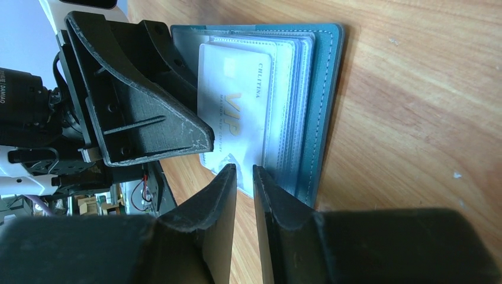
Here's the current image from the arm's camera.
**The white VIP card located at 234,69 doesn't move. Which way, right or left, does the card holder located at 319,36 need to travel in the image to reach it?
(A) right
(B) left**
B

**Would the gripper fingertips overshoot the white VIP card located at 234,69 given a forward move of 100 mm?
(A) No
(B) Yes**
B

